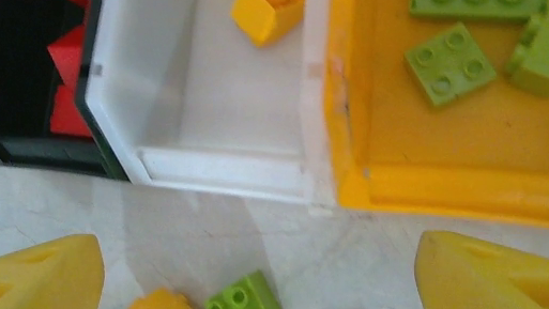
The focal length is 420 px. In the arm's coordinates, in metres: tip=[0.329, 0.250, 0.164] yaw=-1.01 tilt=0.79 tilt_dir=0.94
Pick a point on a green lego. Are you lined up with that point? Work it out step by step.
Green lego: pixel (545, 62)
Going straight down, the gripper lands at: (353, 228)
Error right in the image ≈ 0.093 m
Error up in the image ≈ 0.070 m
Image right, in the arm's axes = (cos(yaw), sin(yaw)) = (cos(-1.01), sin(-1.01)) = (0.532, -0.847)
Image up, in the arm's axes = (-sin(yaw), cos(yaw)) = (0.847, 0.532)
Move = error right × image right + error up × image up = 0.093 × (0.532, -0.847) + 0.070 × (0.847, 0.532) = (0.109, -0.042) m
New position = tip + move = (0.329, 0.250) + (0.109, -0.042) = (0.438, 0.208) m
Length of the move = √(0.109² + (-0.042)²) = 0.117 m
Lined up (within 0.02 m)? 0.117 ≥ 0.02, so no
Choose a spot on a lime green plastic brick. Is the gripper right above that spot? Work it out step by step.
Lime green plastic brick: pixel (450, 65)
Going straight down, the gripper lands at: (353, 228)
Error right in the image ≈ 0.056 m
Error up in the image ≈ 0.078 m
Image right, in the arm's axes = (cos(yaw), sin(yaw)) = (cos(-1.01), sin(-1.01)) = (0.532, -0.847)
Image up, in the arm's axes = (-sin(yaw), cos(yaw)) = (0.847, 0.532)
Move = error right × image right + error up × image up = 0.056 × (0.532, -0.847) + 0.078 × (0.847, 0.532) = (0.096, -0.006) m
New position = tip + move = (0.329, 0.250) + (0.096, -0.006) = (0.425, 0.244) m
Length of the move = √(0.096² + (-0.006)²) = 0.096 m
Lined up (within 0.02 m)? 0.096 ≥ 0.02, so no
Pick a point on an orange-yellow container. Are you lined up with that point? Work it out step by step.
Orange-yellow container: pixel (504, 154)
Going straight down, the gripper lands at: (353, 228)
Error right in the image ≈ 0.077 m
Error up in the image ≈ 0.036 m
Image right, in the arm's axes = (cos(yaw), sin(yaw)) = (cos(-1.01), sin(-1.01)) = (0.532, -0.847)
Image up, in the arm's axes = (-sin(yaw), cos(yaw)) = (0.847, 0.532)
Move = error right × image right + error up × image up = 0.077 × (0.532, -0.847) + 0.036 × (0.847, 0.532) = (0.071, -0.046) m
New position = tip + move = (0.329, 0.250) + (0.071, -0.046) = (0.400, 0.204) m
Length of the move = √(0.071² + (-0.046)²) = 0.085 m
Lined up (within 0.02 m)? 0.085 ≥ 0.02, so no
